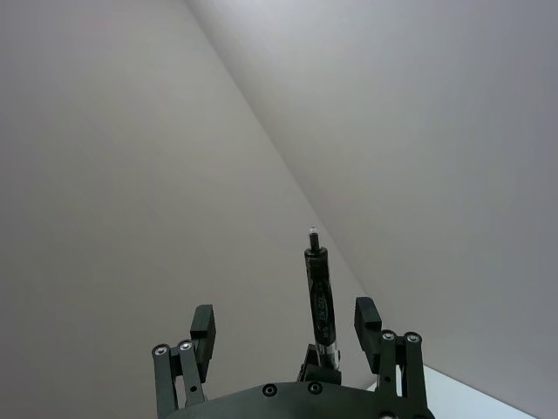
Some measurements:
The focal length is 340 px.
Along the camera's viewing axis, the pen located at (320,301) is 17.0 cm out.
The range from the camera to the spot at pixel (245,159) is 82.9 cm.
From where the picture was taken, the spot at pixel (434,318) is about 60.9 cm away.
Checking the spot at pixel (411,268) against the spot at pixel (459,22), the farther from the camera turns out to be the spot at pixel (411,268).
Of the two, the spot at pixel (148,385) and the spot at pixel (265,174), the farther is the spot at pixel (265,174).
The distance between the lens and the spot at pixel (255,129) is 85.1 cm.
